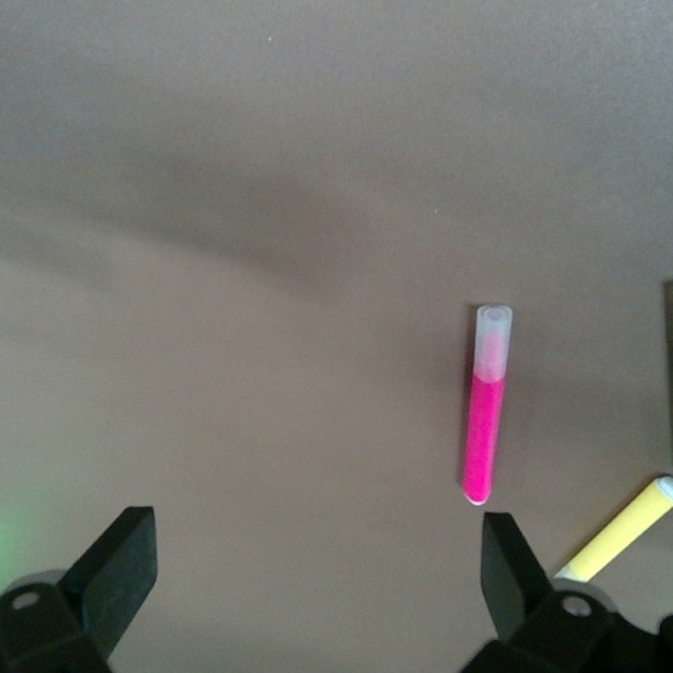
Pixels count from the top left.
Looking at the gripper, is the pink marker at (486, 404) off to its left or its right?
Pretty sure it's right.
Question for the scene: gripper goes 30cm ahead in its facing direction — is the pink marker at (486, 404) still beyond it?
no
